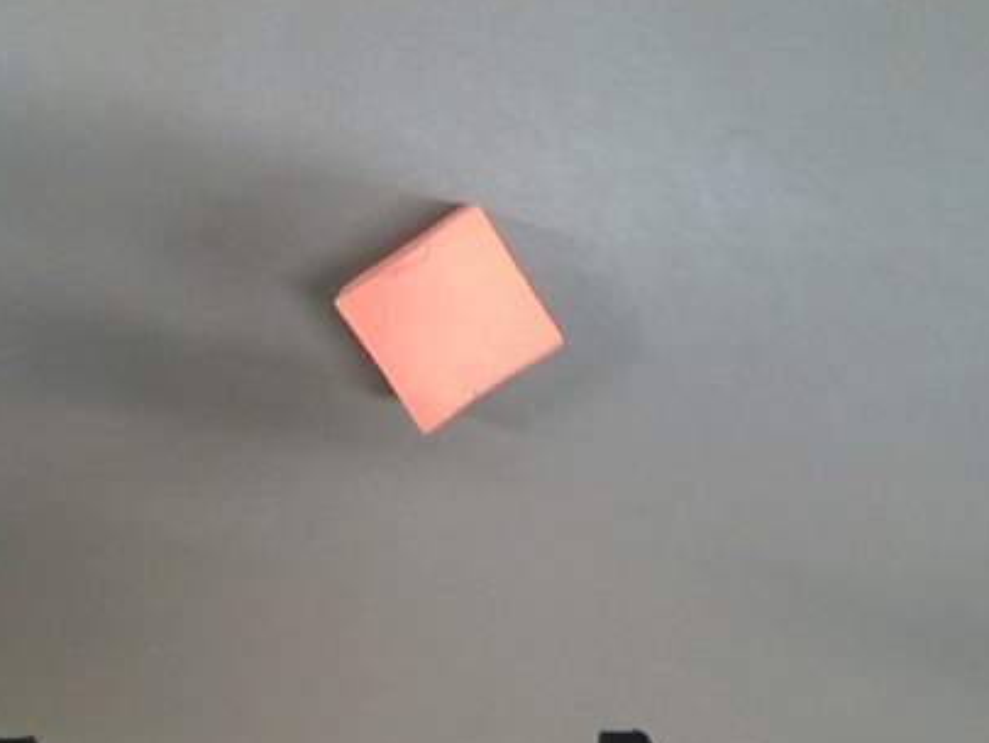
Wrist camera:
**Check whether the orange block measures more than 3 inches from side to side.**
no

